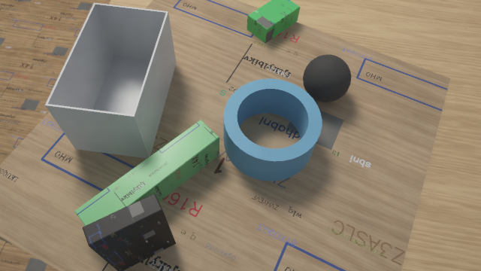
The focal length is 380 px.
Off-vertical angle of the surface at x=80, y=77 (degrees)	0 degrees
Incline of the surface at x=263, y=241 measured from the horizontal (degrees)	0 degrees
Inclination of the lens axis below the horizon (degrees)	59 degrees
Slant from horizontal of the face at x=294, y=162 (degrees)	90 degrees
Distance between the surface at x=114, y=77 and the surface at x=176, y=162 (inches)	6.7 in
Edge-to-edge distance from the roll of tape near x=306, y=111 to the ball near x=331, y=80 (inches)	0.8 in
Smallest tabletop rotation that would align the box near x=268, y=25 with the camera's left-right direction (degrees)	44 degrees
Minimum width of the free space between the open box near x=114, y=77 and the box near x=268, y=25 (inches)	4.5 in
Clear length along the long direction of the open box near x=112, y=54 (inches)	5.5 in
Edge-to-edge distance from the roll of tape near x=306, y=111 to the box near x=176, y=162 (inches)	0.3 in
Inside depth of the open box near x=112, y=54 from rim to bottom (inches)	3.3 in
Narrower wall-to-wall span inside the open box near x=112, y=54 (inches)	3.2 in
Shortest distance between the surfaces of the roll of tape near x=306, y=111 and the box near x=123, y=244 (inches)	3.8 in
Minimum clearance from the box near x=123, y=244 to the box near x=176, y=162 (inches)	0.6 in
